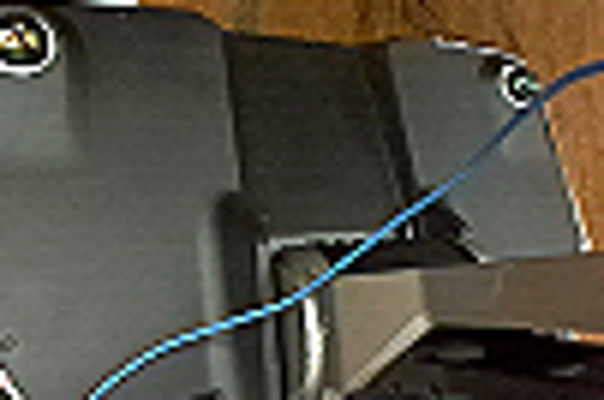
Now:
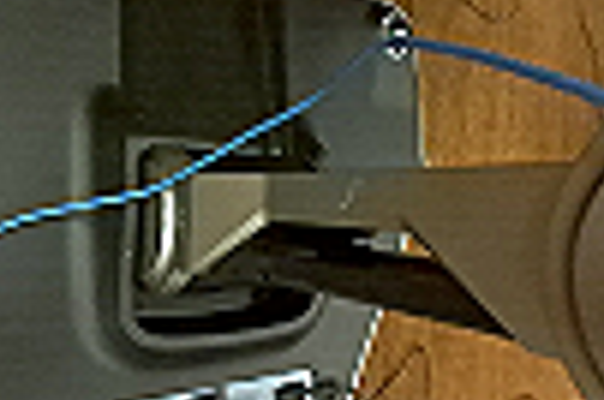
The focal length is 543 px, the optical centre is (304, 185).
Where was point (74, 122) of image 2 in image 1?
[201, 236]
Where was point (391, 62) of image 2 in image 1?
[516, 110]
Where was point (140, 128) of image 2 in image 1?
[266, 230]
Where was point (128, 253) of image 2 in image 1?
[273, 371]
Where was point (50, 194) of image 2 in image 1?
[185, 318]
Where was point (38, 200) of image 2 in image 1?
[175, 326]
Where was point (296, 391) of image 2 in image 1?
out of view
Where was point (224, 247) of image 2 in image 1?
[381, 360]
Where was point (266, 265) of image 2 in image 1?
[434, 382]
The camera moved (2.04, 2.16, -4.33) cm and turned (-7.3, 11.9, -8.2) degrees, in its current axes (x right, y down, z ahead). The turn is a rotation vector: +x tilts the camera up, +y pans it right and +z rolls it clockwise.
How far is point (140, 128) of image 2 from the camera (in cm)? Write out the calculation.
Same point in image 1: (266, 230)
Lens distortion: small
Corrected for the turn = (266, 230) rotated by (7.3, -11.9, 8.2) degrees = (148, 147)
Disparity in y = 147 - 128 = 19 px
Pixels from centre = 147 - 185 = -38 px
Depth = (focal length * move down - pixels from centre * move ahead) / disparity = (543 * 2.16 - (-38) * (-4.33)) / 19 = (1172.88 - 164.54) / 19 = 1008.34 / 19 = 53.1 cm
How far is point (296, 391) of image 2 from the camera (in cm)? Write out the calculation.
Same point in image 1: out of view, so can't triangulate
Depth ≈ 57.3 cm
